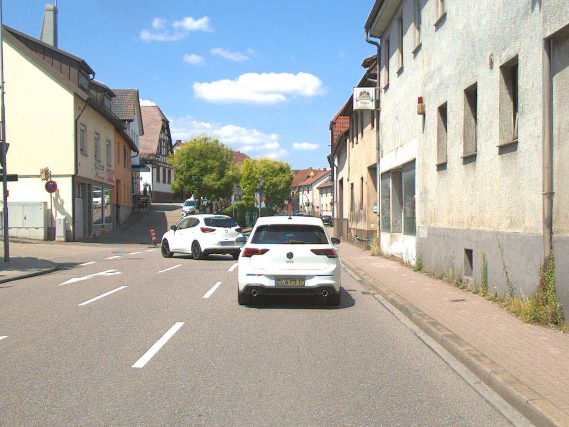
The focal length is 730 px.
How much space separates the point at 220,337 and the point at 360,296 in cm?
505

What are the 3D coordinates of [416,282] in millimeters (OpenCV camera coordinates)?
(2645, 1312, 14390)

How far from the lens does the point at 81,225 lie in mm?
39332

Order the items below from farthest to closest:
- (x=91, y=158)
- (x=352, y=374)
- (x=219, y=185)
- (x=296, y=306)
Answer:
1. (x=219, y=185)
2. (x=91, y=158)
3. (x=296, y=306)
4. (x=352, y=374)

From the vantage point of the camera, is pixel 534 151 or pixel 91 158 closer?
pixel 534 151

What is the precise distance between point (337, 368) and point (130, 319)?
410cm

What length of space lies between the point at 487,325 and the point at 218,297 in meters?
5.64

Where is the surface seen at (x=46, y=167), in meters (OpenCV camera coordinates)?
(-11.67, -2.13, 36.00)

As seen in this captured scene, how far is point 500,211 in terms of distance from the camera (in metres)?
11.2

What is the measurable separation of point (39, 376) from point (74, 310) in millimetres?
4489

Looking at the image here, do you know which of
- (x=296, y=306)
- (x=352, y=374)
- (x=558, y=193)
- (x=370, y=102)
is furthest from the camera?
(x=370, y=102)

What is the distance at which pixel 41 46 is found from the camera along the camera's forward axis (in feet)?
121

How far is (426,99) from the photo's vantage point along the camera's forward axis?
16.7 m

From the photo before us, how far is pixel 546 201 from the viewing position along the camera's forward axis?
8.75 meters

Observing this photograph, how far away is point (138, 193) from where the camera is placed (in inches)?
2671

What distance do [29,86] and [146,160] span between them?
43470 mm

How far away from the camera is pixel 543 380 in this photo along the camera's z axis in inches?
237

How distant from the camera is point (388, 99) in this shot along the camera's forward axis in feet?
73.7

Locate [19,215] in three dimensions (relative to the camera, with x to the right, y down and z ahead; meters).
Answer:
(-12.81, 0.09, 35.51)

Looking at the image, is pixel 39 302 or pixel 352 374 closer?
pixel 352 374

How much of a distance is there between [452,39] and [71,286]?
9.30 metres

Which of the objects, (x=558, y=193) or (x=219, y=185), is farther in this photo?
(x=219, y=185)

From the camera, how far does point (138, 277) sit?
1737cm
